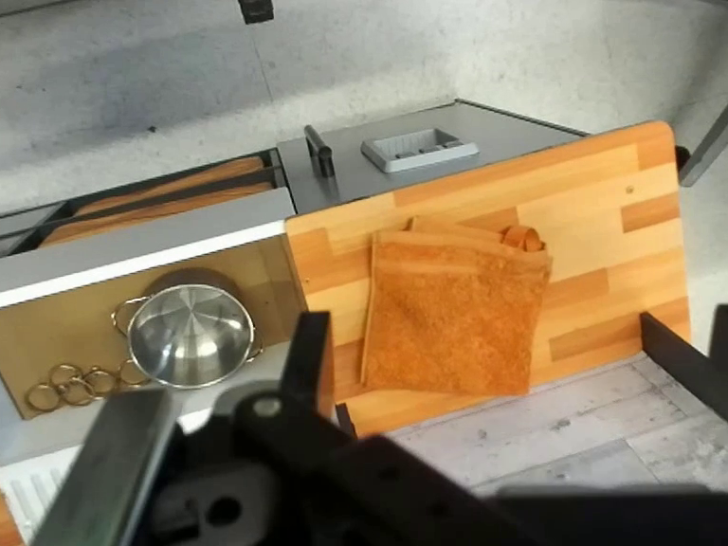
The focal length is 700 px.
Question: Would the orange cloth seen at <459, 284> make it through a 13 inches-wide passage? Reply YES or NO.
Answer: YES

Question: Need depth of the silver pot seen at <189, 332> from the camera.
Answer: 28.7 inches

